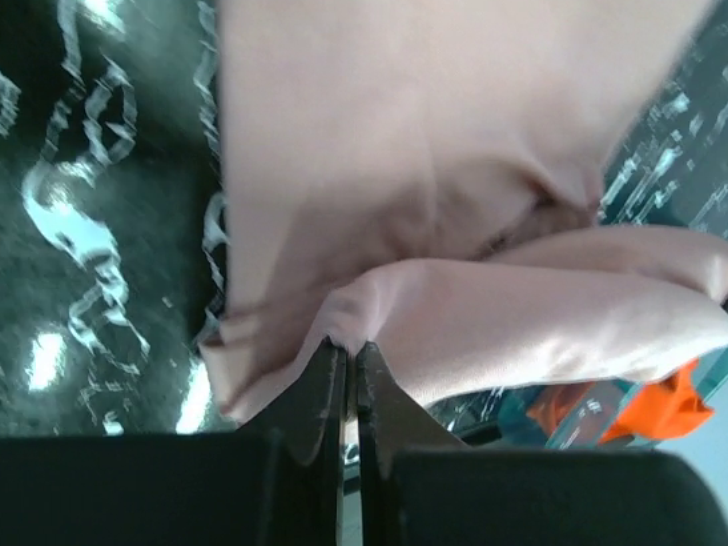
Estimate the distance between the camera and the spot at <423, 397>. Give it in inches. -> 7.2 in, roughly.
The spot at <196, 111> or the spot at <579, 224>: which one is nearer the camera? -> Should be the spot at <196, 111>.
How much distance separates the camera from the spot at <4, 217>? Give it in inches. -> About 5.6 in from the camera.
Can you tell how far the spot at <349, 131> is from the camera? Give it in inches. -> About 7.0 in from the camera.
